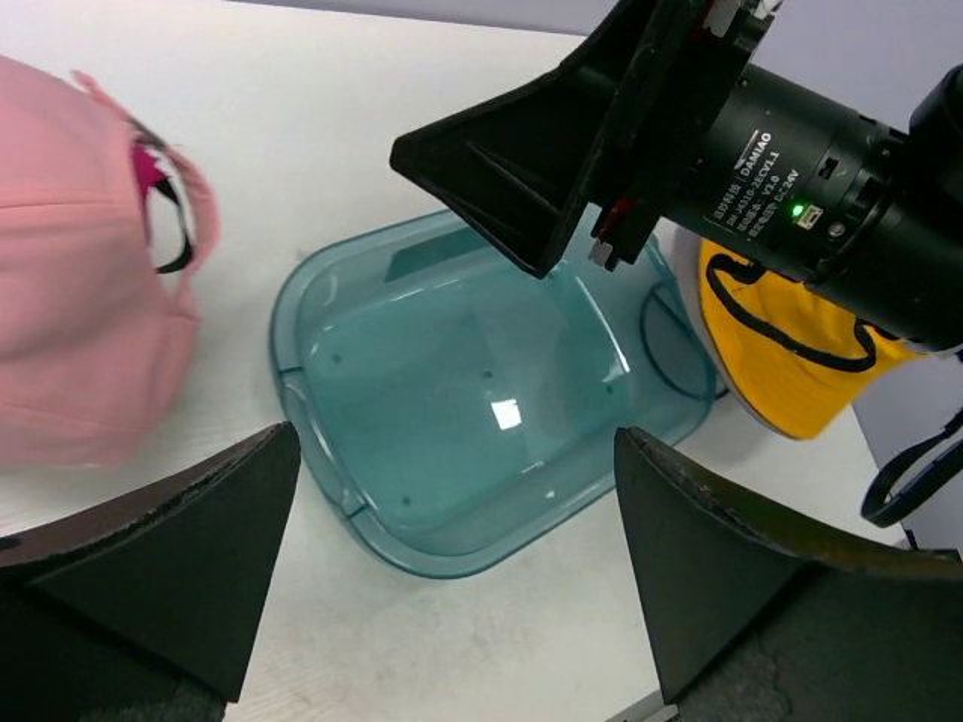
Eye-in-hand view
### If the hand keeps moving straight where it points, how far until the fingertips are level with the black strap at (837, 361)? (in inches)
8.0 in.

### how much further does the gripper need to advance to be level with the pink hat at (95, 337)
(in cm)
8.1 cm.

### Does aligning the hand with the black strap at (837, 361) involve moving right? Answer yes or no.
Yes.

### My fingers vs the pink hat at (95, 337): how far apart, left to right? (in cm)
15.6 cm to the left.

